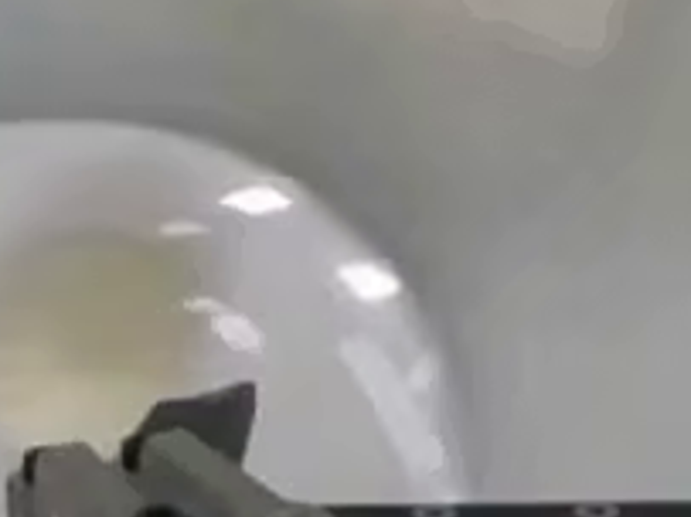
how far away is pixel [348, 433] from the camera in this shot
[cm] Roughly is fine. 47cm.
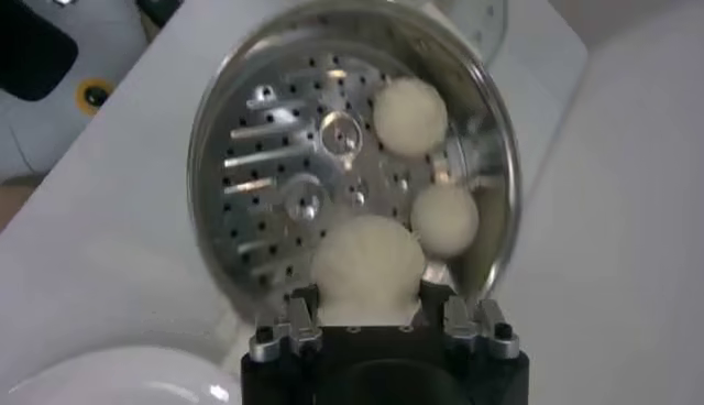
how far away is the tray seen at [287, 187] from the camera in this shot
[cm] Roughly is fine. 33cm.
